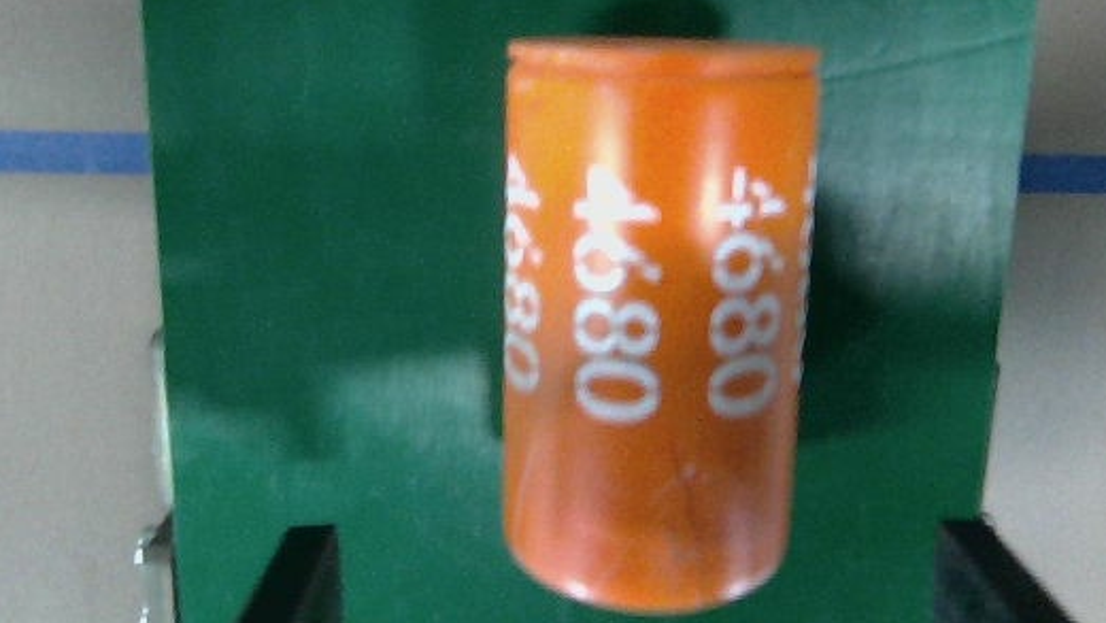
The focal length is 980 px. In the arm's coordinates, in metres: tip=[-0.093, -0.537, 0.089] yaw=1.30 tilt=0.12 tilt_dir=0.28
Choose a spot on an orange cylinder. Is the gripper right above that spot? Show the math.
Orange cylinder: pixel (660, 154)
Going straight down, the gripper lands at: (641, 538)
Offset right in the image ≈ 0.000 m
Offset up in the image ≈ 0.066 m
Image right, in the arm's axes = (cos(yaw), sin(yaw)) = (cos(1.30), sin(1.30)) = (0.267, 0.964)
Image up, in the arm's axes = (-sin(yaw), cos(yaw)) = (-0.964, 0.267)
Move = offset right × image right + offset up × image up = 0.000 × (0.267, 0.964) + 0.066 × (-0.964, 0.267) = (-0.064, 0.018) m
Target = tip + move = (-0.093, -0.537) + (-0.064, 0.018) = (-0.157, -0.519) m
Length of the move = √((-0.064)² + 0.018²) = 0.066 m
Lined up (within 0.02 m)? 0.066 ≥ 0.02, so no
